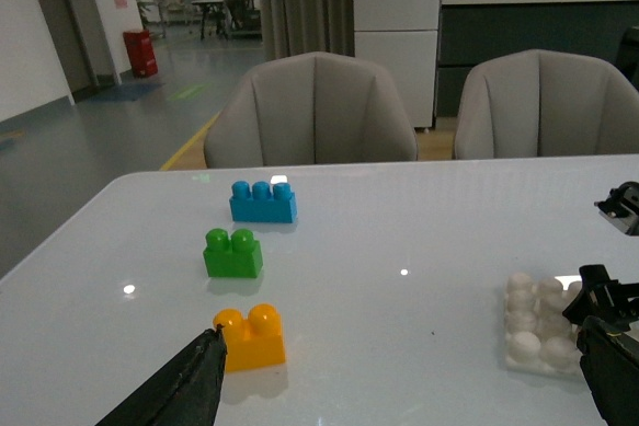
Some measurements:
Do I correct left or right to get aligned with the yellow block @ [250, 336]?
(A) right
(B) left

B

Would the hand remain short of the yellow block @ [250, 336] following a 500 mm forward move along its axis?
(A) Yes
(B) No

B

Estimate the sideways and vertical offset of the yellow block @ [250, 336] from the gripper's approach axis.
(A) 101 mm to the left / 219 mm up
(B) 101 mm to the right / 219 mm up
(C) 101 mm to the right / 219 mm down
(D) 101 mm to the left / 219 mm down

D

